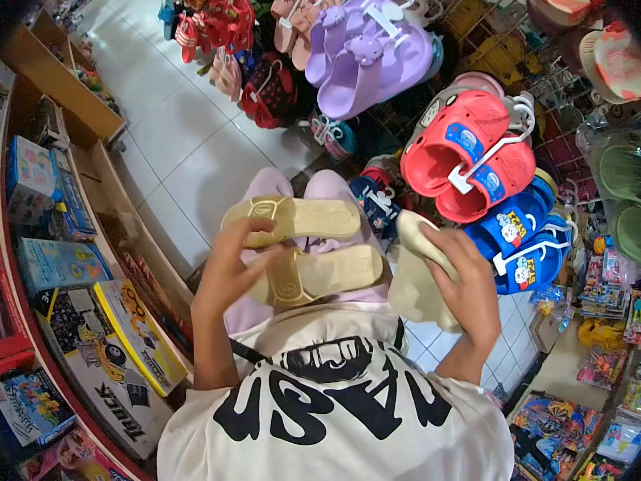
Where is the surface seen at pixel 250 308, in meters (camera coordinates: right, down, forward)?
(-0.119, 0.115, 0.398)

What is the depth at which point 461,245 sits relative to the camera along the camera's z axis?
0.768ft

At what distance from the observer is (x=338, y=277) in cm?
41.2

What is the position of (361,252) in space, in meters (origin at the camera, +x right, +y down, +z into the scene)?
(0.071, 0.021, 0.423)

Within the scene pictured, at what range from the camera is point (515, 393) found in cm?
107.6

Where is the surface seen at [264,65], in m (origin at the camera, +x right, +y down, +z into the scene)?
(-0.171, -0.534, 0.597)

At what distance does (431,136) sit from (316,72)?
0.846 ft

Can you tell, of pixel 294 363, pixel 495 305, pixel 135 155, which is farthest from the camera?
pixel 135 155

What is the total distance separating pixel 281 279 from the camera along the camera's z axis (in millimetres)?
368

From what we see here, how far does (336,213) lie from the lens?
0.436 meters

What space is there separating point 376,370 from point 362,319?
0.161m

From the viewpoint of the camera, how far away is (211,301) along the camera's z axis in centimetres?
26.0

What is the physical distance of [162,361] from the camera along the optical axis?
352 mm

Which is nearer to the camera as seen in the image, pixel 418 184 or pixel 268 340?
pixel 418 184

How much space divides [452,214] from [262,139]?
857 mm

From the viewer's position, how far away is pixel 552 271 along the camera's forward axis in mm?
292

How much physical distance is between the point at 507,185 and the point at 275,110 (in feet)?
2.208

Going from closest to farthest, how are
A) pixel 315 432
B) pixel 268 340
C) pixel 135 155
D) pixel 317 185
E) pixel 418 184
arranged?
1. pixel 315 432
2. pixel 418 184
3. pixel 268 340
4. pixel 317 185
5. pixel 135 155

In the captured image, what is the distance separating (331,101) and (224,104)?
0.817 meters

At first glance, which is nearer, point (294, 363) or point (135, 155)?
point (294, 363)

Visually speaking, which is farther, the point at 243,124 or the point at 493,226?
the point at 243,124

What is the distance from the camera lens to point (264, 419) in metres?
0.174

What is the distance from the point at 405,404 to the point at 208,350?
0.785ft
